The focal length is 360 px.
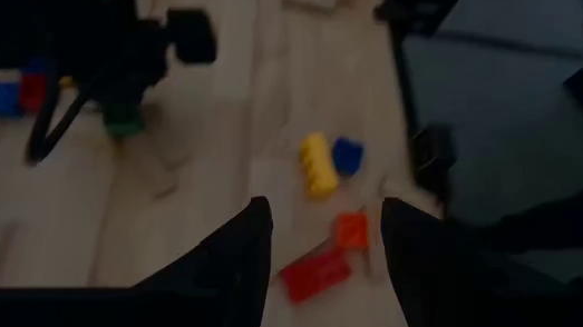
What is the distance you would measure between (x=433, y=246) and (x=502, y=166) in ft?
5.57

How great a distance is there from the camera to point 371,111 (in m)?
0.46

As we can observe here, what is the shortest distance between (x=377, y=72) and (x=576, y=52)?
6.966ft

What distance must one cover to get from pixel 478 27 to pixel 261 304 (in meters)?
2.22

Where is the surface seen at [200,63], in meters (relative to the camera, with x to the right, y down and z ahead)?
(-0.084, -0.092, 0.332)

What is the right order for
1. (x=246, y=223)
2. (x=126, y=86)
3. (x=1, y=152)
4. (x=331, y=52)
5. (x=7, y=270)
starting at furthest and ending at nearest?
(x=331, y=52) > (x=1, y=152) > (x=7, y=270) > (x=126, y=86) > (x=246, y=223)

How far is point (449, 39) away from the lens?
5.975ft

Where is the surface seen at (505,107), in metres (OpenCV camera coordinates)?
(1.019, -0.268, 1.682)

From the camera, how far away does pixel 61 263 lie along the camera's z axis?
328mm

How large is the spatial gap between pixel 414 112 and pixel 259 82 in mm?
205

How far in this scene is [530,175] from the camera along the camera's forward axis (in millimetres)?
1530

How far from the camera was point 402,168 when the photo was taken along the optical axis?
43.2 centimetres

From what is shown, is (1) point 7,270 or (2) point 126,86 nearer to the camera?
(2) point 126,86

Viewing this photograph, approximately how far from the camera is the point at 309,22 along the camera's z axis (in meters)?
0.51

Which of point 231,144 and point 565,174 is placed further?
point 565,174

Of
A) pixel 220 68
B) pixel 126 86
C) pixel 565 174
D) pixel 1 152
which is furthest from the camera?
pixel 565 174

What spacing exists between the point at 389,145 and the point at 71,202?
35.1cm

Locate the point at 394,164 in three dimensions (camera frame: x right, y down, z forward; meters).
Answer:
(0.123, 0.001, 0.433)

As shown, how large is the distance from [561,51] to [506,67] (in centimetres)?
42.3

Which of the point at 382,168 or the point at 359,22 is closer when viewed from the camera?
the point at 382,168

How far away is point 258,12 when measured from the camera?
498 millimetres

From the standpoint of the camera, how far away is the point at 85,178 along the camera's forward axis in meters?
0.36

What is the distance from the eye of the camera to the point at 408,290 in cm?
8.8
